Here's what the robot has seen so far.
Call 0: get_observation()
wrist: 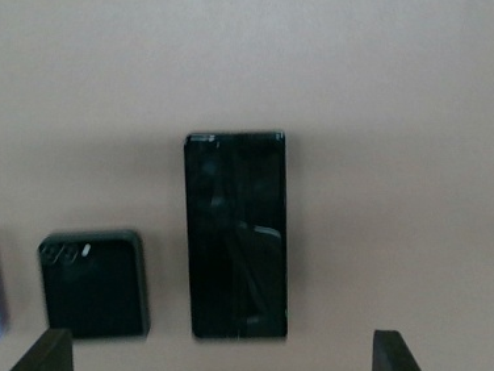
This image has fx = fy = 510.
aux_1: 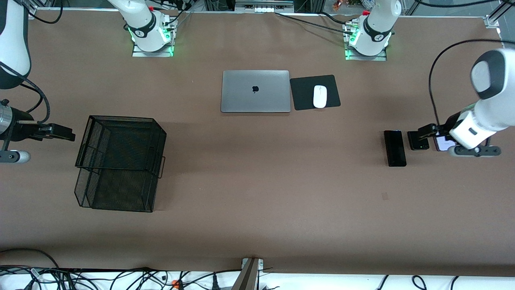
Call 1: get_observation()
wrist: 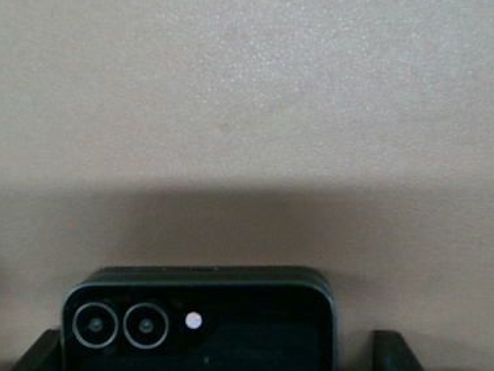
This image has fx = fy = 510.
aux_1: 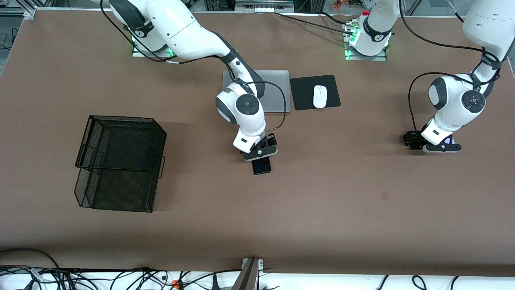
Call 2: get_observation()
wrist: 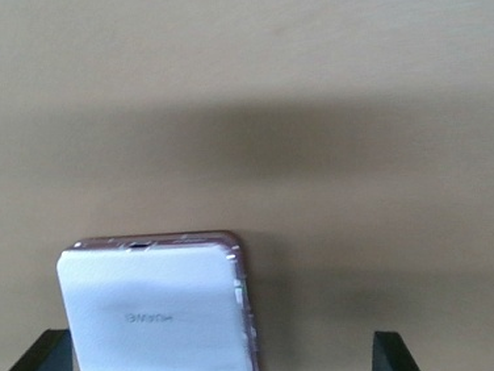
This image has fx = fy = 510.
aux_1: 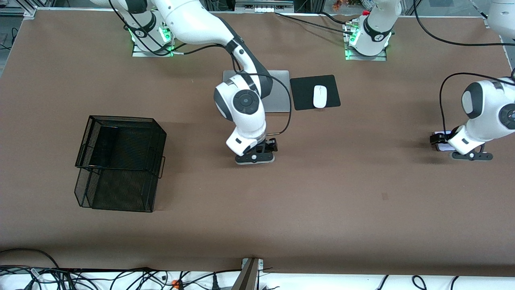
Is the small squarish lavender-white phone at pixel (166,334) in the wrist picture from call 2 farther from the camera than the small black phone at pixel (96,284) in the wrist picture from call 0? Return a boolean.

False

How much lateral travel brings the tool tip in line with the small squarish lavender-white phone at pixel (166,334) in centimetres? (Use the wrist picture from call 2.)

Left: 2.5 cm

